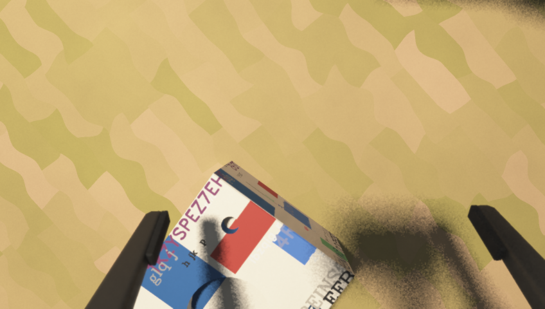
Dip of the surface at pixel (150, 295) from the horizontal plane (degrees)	0
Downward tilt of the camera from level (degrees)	86
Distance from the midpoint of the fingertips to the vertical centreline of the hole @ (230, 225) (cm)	3
